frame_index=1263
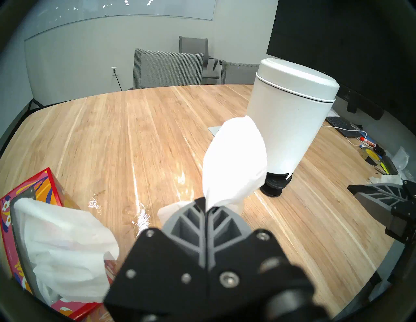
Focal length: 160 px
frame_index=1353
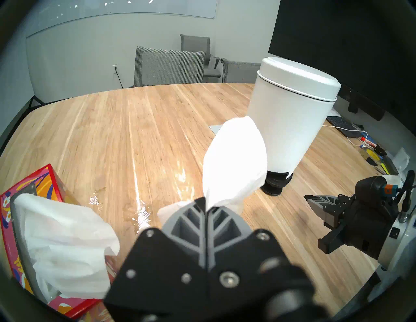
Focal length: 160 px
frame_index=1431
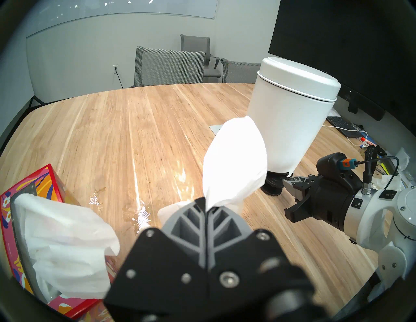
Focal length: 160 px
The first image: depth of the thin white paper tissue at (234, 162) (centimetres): 12.2
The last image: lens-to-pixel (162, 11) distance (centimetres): 179.9
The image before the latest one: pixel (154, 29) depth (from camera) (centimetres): 192.8
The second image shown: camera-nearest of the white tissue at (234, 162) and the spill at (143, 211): white tissue
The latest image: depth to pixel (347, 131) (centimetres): 71.8
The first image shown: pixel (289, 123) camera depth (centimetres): 28.4
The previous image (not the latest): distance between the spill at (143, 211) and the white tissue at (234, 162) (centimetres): 25.6
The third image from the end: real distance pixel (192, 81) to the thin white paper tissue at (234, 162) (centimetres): 103.8
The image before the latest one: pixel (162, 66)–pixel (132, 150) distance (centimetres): 79.2
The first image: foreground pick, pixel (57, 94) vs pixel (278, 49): pixel (278, 49)
